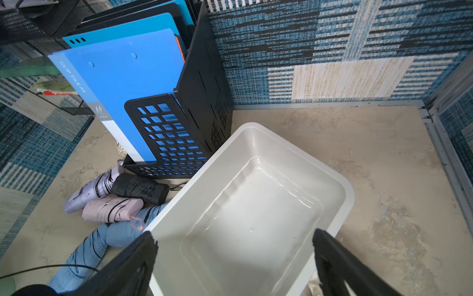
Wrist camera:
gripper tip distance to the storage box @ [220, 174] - 25.1 cm
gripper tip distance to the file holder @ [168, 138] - 25.4 cm
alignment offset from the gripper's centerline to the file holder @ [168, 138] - 12.3 cm to the left, 3.7 cm down
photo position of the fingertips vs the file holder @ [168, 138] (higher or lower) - lower
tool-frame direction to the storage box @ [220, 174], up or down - down
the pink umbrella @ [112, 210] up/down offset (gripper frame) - 22.6 cm down
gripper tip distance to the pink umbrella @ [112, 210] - 44.5 cm
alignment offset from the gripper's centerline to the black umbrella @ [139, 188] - 26.1 cm to the left, 20.8 cm down
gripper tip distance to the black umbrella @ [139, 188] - 44.4 cm
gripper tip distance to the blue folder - 32.4 cm
